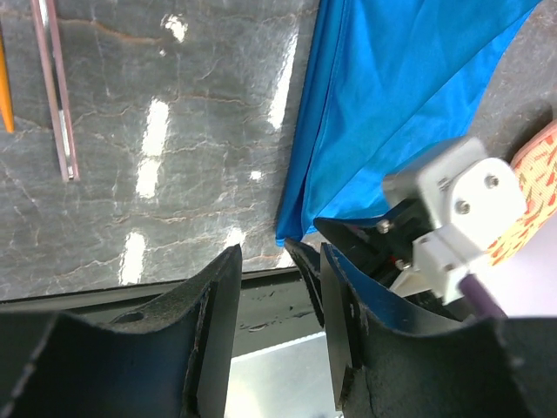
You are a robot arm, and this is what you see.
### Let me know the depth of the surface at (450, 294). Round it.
12 centimeters

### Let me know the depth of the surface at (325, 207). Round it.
33 centimeters

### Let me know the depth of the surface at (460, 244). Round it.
12 centimeters

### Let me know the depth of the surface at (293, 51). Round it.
23 centimeters

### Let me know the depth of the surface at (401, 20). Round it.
26 centimeters

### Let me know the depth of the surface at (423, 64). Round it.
29 centimeters

